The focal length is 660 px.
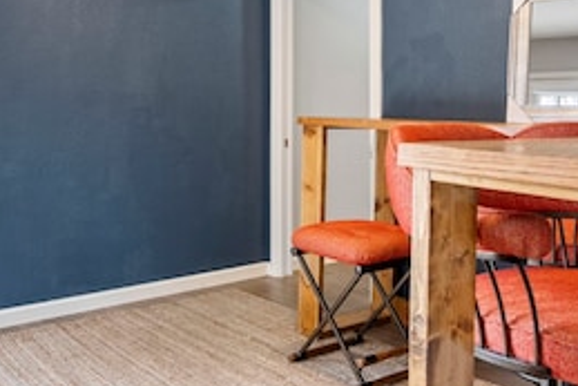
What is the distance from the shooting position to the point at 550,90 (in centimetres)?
297

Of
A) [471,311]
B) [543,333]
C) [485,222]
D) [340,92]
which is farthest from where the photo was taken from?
[340,92]

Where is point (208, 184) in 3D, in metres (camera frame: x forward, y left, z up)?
(4.13, 0.52, 0.07)

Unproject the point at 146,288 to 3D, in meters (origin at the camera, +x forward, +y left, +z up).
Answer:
(3.85, 0.84, -0.54)

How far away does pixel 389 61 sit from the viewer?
3.64 m

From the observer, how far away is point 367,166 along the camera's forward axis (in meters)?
5.09

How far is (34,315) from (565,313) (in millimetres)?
2792

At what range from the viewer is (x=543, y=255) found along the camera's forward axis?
1614 mm

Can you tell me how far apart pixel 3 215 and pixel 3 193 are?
114 millimetres

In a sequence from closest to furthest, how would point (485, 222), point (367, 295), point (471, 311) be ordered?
1. point (471, 311)
2. point (485, 222)
3. point (367, 295)

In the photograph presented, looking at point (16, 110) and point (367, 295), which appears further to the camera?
point (367, 295)

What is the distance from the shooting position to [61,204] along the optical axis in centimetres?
349

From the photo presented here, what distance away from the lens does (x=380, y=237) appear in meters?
2.73

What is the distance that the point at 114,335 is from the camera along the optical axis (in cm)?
323

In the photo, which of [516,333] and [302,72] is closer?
[516,333]

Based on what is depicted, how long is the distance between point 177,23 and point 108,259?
144 centimetres

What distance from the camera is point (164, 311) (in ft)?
11.9

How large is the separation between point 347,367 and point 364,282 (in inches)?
49.8

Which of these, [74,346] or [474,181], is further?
[74,346]

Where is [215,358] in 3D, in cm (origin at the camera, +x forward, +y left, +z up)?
(300, 34, -71)

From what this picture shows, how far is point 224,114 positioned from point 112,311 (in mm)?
1369

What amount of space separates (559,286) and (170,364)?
1.82 metres

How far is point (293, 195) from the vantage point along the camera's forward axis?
14.6 ft
